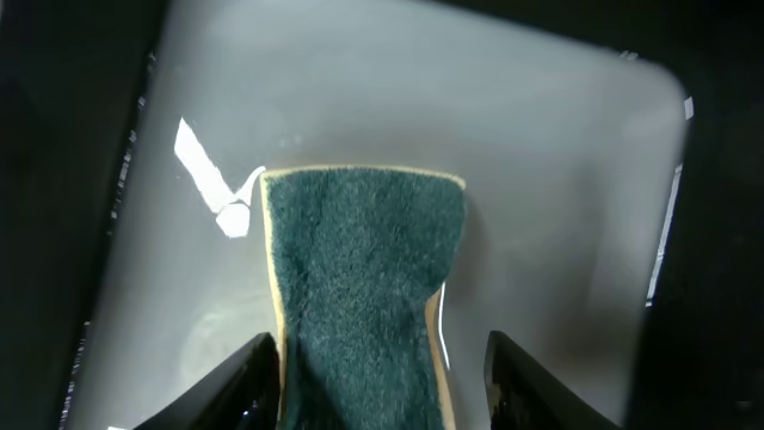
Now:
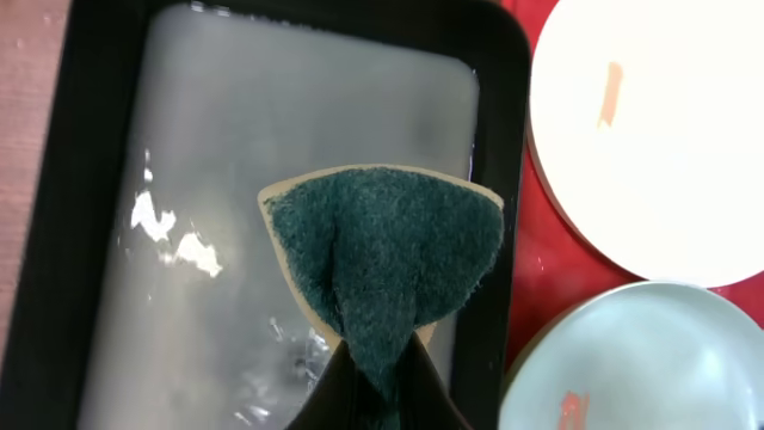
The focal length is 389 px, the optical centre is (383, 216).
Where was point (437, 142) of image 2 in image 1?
[603, 202]
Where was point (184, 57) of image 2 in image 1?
[225, 31]
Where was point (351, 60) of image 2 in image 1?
[484, 57]
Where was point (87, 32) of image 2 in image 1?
out of view
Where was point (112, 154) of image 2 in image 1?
[100, 179]
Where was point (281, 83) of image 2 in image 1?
[370, 84]
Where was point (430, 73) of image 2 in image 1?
[606, 89]
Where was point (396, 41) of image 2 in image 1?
[561, 31]
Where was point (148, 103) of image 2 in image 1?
[164, 100]
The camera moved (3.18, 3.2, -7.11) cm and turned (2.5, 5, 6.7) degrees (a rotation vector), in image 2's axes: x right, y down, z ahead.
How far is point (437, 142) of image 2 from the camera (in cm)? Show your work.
In image 1: (603, 202)
Lens distortion: small
With the camera's turn undone = (603, 202) rotated by (-2.5, -5, -6.7) degrees = (558, 197)
Parallax in x = 558 − 437 = 121 px
Pixels from centre = 558 − 383 = 175 px
Depth = (focal length × move right − pixels from centre × move ahead) / parallax = (389 × 3.18 − 175 × (-7.11)) / 121 = (1237.02 − (-1244.25)) / 121 = 2481.27 / 121 = 20.5 cm
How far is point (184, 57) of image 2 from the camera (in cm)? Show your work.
In image 1: (225, 31)
Lens distortion: small
With the camera's turn undone = (225, 31) rotated by (-2.5, -5, -6.7) degrees = (167, 66)
Parallax in x = 167 − 184 = -17 px
Pixels from centre = 167 − 383 = -216 px
Depth = (focal length × move right − pixels from centre × move ahead) / parallax = (389 × 3.18 − (-216) × (-7.11)) / (-17) = (1237.02 − 1535.76) / (-17) = -298.74 / (-17) = 17.6 cm
